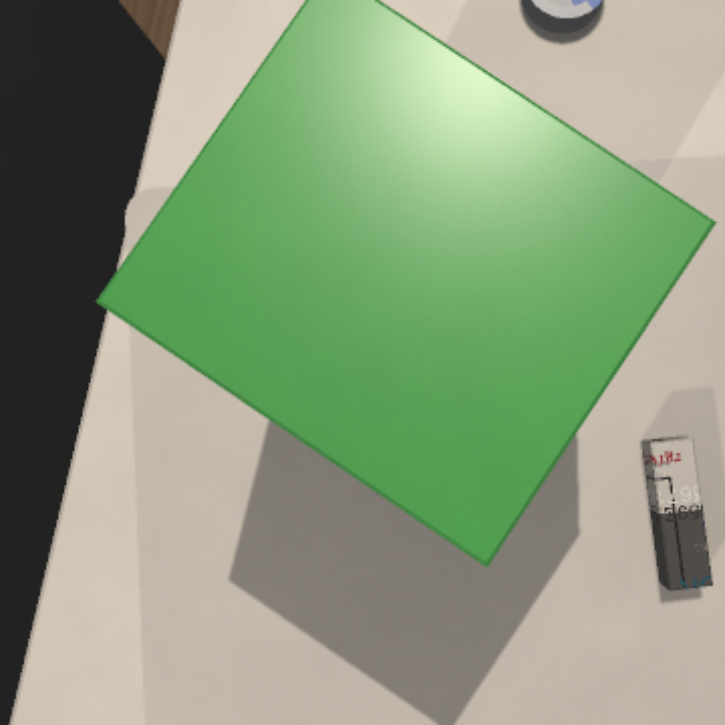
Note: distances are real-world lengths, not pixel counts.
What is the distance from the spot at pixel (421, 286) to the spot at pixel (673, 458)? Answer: 19.6 centimetres.
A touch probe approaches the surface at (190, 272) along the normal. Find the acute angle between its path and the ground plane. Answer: 90 degrees.
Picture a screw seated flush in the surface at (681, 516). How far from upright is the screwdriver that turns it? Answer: 0 degrees.
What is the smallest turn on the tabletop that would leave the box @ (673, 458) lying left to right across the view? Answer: 83 degrees.
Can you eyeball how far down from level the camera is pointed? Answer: 84 degrees.
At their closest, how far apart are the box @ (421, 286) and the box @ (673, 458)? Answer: 4.4 centimetres.
